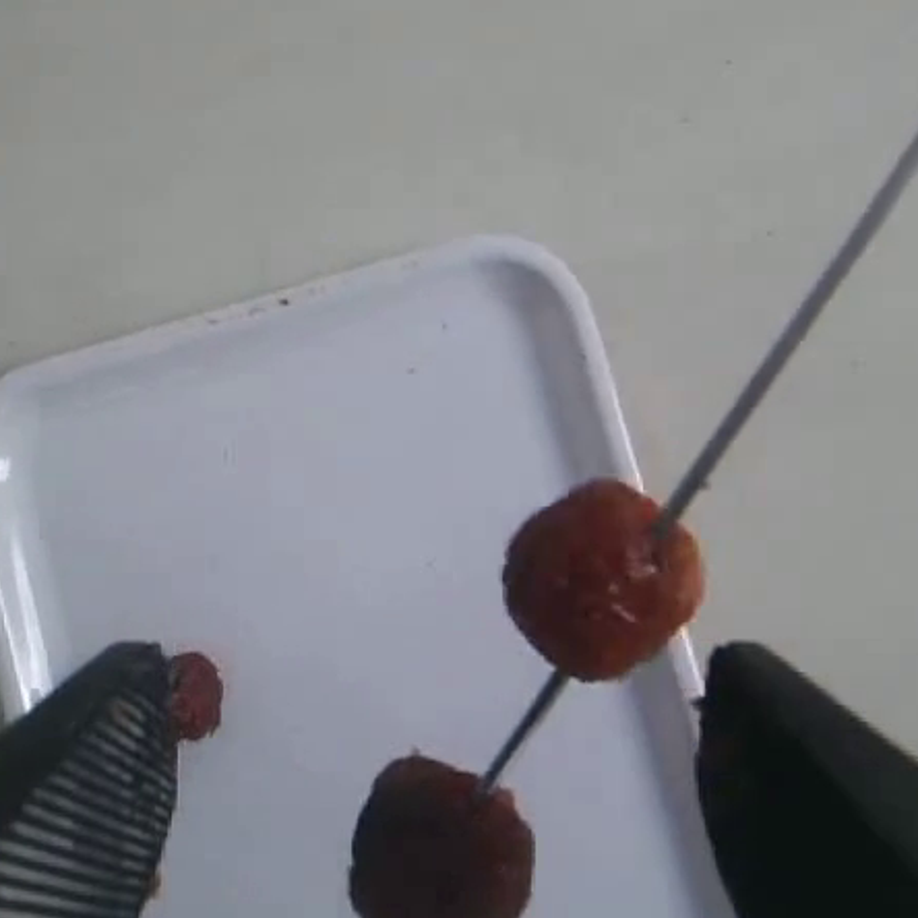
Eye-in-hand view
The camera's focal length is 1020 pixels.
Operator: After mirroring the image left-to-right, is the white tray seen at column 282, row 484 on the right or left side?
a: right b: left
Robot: a
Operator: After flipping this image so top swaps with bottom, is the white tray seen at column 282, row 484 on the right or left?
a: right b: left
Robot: b
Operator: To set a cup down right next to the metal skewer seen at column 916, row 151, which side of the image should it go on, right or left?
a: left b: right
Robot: b
